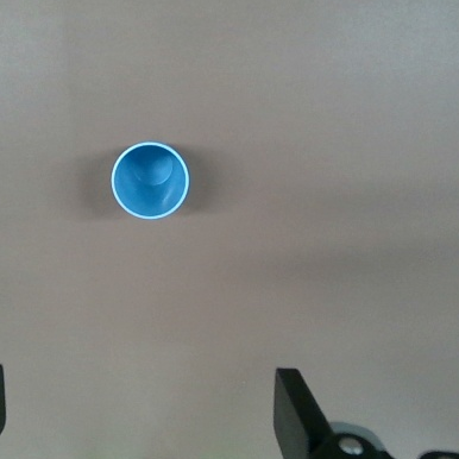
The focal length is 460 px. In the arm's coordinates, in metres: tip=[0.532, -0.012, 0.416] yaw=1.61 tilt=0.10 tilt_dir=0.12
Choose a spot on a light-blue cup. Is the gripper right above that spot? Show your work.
Light-blue cup: at (151, 175)
Going straight down, the gripper lands at: (159, 187)
Offset right in the picture ≈ -0.009 m
Offset up in the picture ≈ 0.013 m
Picture right, in the arm's axes = (cos(yaw), sin(yaw)) = (cos(1.61), sin(1.61)) = (-0.039, 0.999)
Picture up, in the arm's axes = (-sin(yaw), cos(yaw)) = (-0.999, -0.039)
Move = offset right × picture right + offset up × picture up = -0.009 × (-0.039, 0.999) + 0.013 × (-0.999, -0.039) = (-0.013, -0.009) m
Goal = tip + move = (0.532, -0.012) + (-0.013, -0.009) = (0.519, -0.021) m
Distance to move = √((-0.013)² + (-0.009)²) = 0.016 m
Lined up (within 0.02 m)? 0.016 < 0.02, so yes
